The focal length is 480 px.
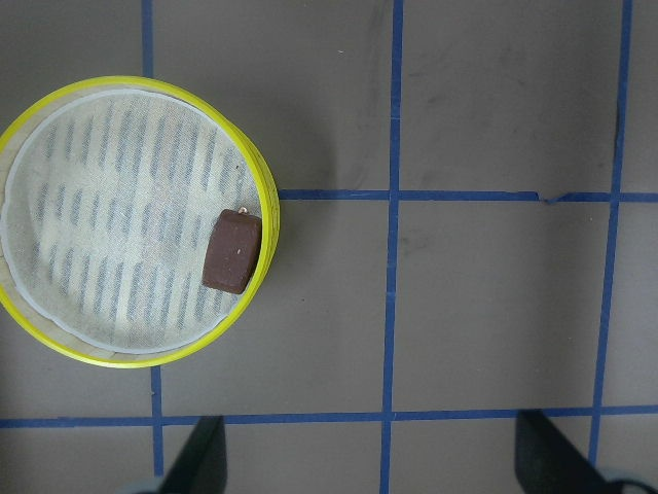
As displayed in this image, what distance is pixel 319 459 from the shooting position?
523 mm

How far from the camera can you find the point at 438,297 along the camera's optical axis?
508 mm

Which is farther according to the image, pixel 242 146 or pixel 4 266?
pixel 4 266

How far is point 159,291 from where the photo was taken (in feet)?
1.330

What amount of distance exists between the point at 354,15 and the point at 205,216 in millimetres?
247

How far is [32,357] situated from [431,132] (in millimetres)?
470

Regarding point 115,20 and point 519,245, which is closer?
point 115,20

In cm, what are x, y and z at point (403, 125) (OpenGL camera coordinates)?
(7.3, 12.3, -48.3)

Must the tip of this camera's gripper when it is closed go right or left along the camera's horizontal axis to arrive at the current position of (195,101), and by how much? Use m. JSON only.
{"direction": "left", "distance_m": 0.113}

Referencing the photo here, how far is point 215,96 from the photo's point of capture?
468mm

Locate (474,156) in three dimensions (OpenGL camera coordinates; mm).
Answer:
(147, 93, -491)

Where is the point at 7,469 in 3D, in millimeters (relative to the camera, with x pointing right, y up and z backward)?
(-344, -237, -504)

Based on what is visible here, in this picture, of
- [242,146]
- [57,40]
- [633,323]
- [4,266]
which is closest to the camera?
[242,146]

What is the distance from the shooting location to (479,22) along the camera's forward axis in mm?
474

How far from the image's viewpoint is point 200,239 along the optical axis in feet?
1.321

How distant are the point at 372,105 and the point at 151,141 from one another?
0.706 feet

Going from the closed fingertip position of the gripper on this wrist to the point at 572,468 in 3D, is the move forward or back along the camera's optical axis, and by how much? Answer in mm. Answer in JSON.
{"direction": "back", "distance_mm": 48}

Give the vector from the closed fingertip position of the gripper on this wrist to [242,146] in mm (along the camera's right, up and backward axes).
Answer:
(-77, 131, -191)

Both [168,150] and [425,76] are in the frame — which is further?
[425,76]

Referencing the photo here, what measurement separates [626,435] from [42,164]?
655 mm

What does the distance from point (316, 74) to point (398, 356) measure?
30.3cm

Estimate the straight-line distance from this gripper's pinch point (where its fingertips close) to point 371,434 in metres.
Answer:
0.393

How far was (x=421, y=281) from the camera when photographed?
1.655 ft

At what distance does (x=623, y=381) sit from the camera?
533 millimetres

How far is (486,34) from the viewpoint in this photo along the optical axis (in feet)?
1.563

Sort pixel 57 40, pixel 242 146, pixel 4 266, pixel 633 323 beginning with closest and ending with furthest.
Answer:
pixel 242 146 < pixel 4 266 < pixel 57 40 < pixel 633 323

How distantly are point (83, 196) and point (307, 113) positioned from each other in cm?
21.8
